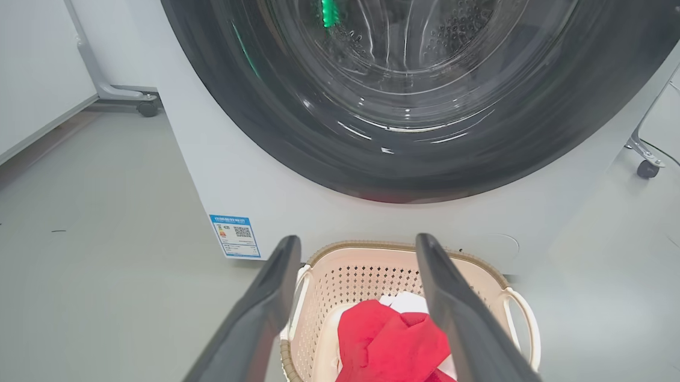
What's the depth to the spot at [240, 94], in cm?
Estimated at 33.4 centimeters.
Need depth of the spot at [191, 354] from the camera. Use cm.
Maybe 38.6 centimeters.
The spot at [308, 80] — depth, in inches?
Maybe 13.8 inches.
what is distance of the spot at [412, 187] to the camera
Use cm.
It's about 36.8 centimeters away.
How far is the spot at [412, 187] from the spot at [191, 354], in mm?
Straight line: 369 millimeters.
